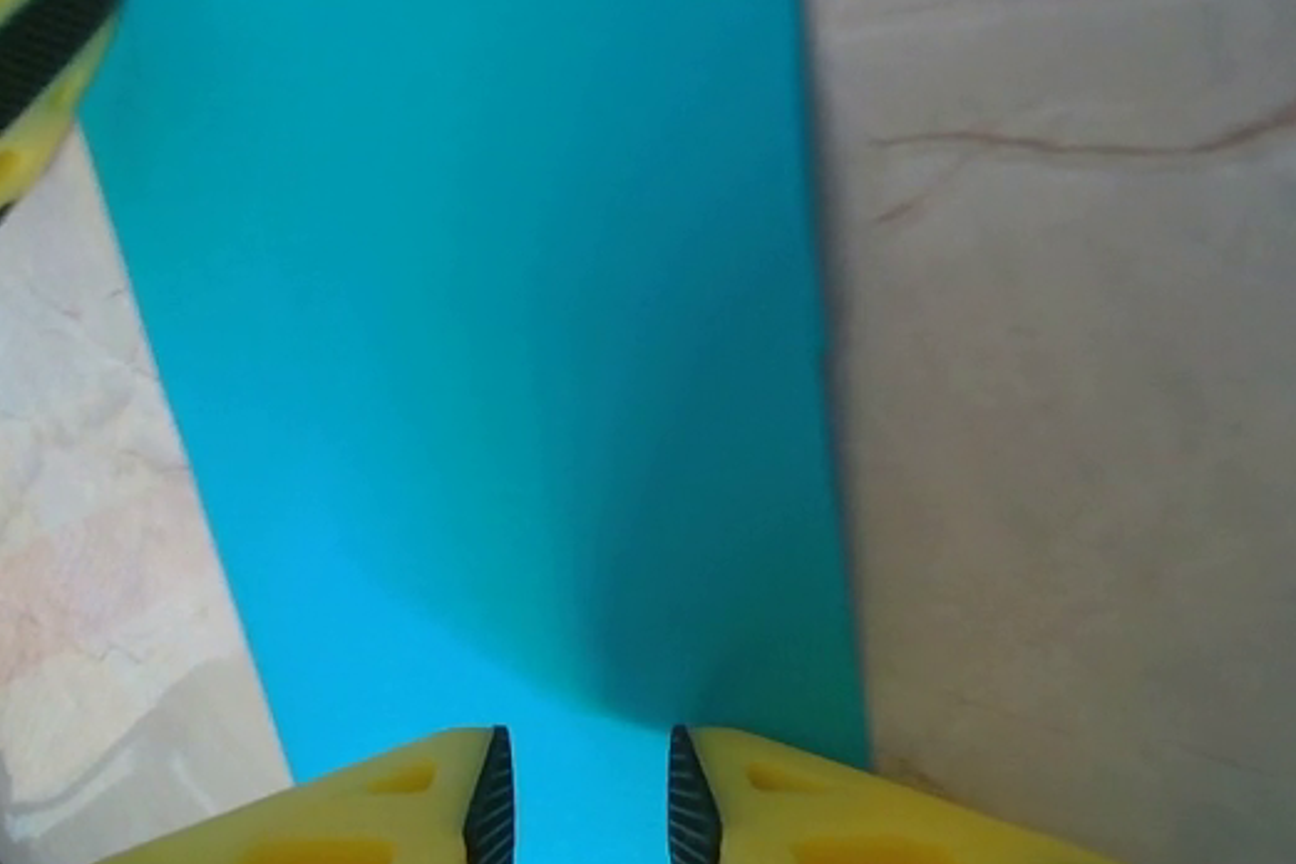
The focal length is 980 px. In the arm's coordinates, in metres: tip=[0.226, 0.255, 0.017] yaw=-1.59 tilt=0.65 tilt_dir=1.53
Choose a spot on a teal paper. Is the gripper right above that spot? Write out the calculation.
Teal paper: pixel (445, 117)
Going straight down, the gripper lands at: (644, 720)
Error right in the picture ~ -0.021 m
Error up in the picture ~ 0.058 m
Picture right, in the arm's axes = (cos(yaw), sin(yaw)) = (cos(-1.59), sin(-1.59)) = (-0.019, -1.000)
Picture up, in the arm's axes = (-sin(yaw), cos(yaw)) = (1.000, -0.019)
Move = error right * picture right + error up * picture up = -0.021 * (-0.019, -1.000) + 0.058 * (1.000, -0.019) = (0.058, 0.020) m
Goal = tip + move = (0.226, 0.255) + (0.058, 0.020) = (0.284, 0.275) m
Length of the move = sqrt(0.058**2 + 0.020**2) = 0.061 m
Lined up (within 0.02 m)? 0.061 >= 0.02, so no
